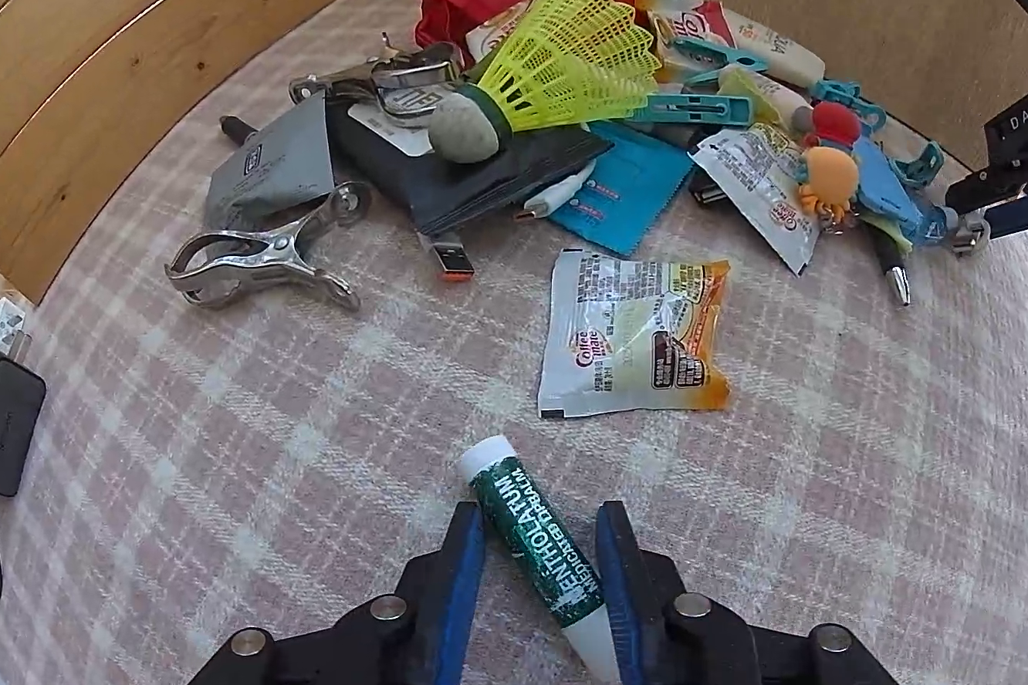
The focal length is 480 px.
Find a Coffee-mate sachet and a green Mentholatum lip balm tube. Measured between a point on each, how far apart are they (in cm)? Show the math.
Coffee-mate sachet: pixel (634, 336), depth ≈ 13.4 cm
Green Mentholatum lip balm tube: pixel (542, 548), depth ≈ 11.4 cm
Offset across the image ≈ 6.1 cm
Depth offset = 13.4 - 11.4 = 2.0 cm
Straight-line distance = √(offset across the image² + depth offset²) = √(6.1² + 2.0²) = 6.4 cm
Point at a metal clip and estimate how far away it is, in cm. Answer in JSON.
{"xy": [256, 259], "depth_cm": 14.0}
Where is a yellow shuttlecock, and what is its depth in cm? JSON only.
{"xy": [573, 70], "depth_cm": 13.0}
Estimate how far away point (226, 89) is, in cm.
22.1
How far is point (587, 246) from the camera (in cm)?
16.0
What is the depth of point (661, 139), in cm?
17.9
